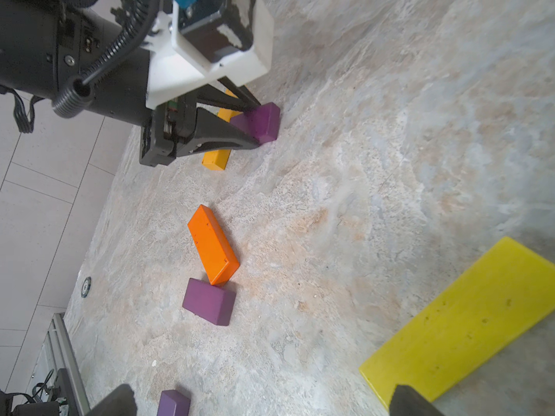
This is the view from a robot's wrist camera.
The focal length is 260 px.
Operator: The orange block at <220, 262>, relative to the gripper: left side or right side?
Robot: left
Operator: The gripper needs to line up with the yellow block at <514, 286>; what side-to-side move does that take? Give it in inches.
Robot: right: 4.2 in
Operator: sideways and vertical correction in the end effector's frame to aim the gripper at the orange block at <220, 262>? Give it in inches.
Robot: left: 1.6 in / down: 1.4 in
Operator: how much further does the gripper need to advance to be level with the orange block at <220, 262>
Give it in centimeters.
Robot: approximately 15.0 cm
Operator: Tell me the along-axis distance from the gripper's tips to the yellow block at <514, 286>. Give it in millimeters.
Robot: approximately 30 mm
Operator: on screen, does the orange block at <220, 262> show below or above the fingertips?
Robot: above
